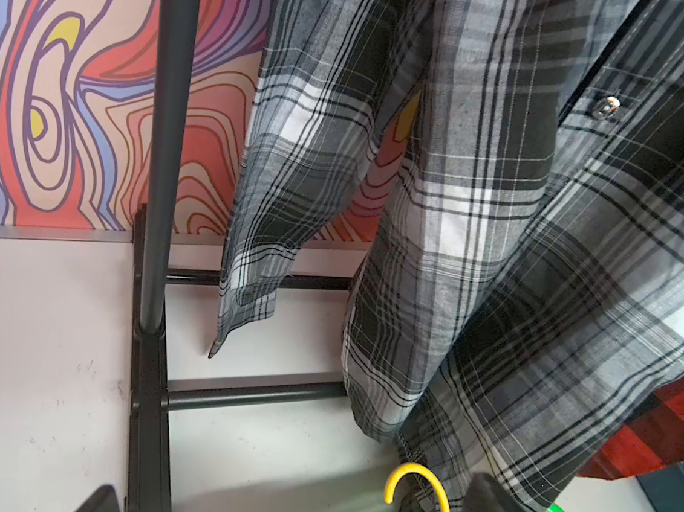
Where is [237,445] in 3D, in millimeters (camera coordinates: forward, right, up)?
(409, -112, -189)

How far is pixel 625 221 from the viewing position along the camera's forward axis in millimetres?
282

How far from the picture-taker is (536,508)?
0.314 m

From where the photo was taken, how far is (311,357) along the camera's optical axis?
52.4 centimetres

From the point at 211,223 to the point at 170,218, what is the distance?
0.299 metres

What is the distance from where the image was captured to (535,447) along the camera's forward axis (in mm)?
310

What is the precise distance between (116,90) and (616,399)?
518 millimetres

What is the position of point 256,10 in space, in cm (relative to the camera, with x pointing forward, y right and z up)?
(43.9, -9.5, 24.5)

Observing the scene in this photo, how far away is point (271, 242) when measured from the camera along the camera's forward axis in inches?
17.10

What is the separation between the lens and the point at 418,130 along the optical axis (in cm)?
28.2

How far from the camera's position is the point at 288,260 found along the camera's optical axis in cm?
47.8

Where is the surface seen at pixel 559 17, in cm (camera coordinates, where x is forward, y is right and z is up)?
(21.1, 9.6, 10.2)

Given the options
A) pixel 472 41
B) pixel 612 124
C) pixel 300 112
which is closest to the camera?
pixel 472 41

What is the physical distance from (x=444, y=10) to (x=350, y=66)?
9.2 centimetres

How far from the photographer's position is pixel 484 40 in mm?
228

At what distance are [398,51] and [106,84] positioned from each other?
0.331 meters

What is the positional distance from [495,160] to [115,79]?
400 millimetres

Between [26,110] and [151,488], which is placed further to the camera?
[26,110]

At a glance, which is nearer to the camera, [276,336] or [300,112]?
[300,112]

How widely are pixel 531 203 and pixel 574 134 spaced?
6.0cm

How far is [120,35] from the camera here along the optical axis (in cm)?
40.1

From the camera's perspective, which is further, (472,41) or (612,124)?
(612,124)

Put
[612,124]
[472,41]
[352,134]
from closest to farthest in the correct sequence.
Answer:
1. [472,41]
2. [612,124]
3. [352,134]
